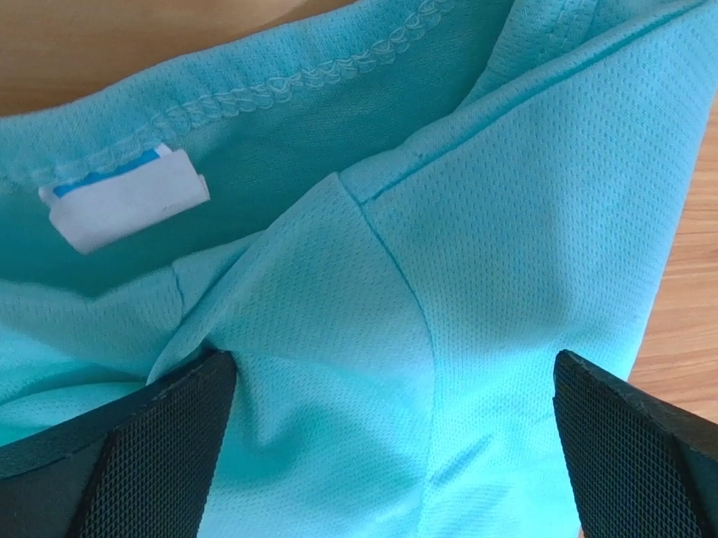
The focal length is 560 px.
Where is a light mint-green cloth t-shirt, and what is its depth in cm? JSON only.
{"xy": [509, 192], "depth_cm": 12.4}
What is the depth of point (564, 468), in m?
0.191
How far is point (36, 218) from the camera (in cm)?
11.0
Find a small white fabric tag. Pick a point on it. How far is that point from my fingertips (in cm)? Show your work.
Where the fingertips would meet: at (392, 357), depth ≈ 14.9 cm
Small white fabric tag: at (124, 199), depth ≈ 11.0 cm
Forward = object depth − fingertip depth = 11.0 − 14.9 = -3.9 cm
Right of the fingertips ≈ -5.3 cm
Down from the fingertips ≈ -3.6 cm
Total distance = √(forward² + right² + down²) = √((-3.9)² + (-5.3)² + (-3.6)²) = 7.5 cm
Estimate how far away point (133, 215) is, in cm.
11.3
